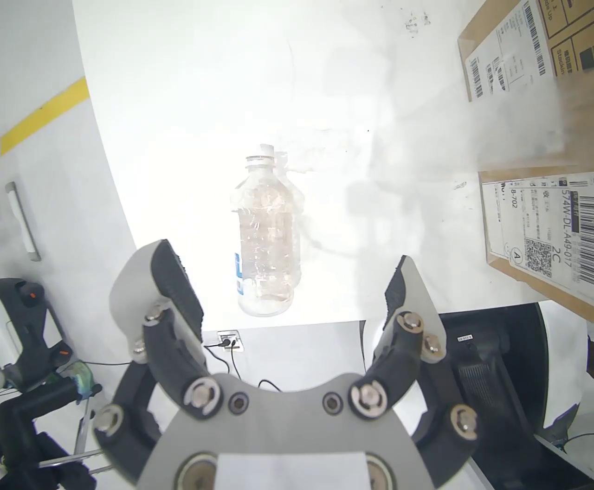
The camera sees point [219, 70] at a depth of 0.246 m.
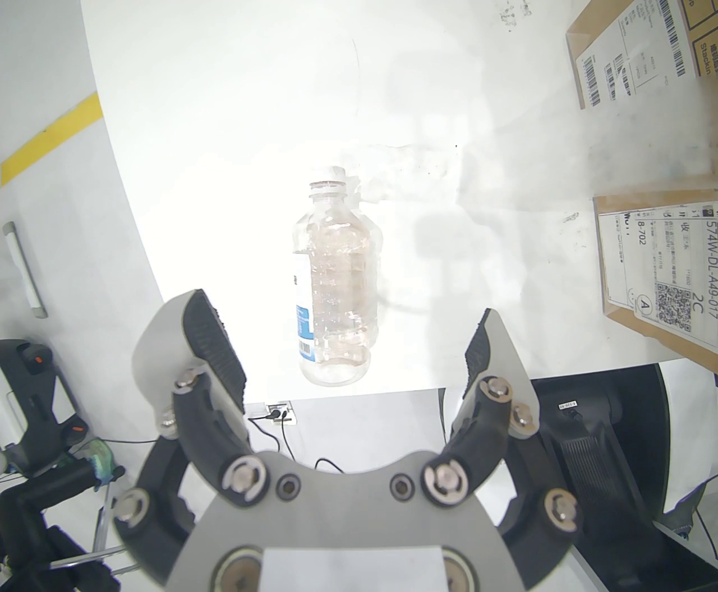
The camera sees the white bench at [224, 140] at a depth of 0.257 m.
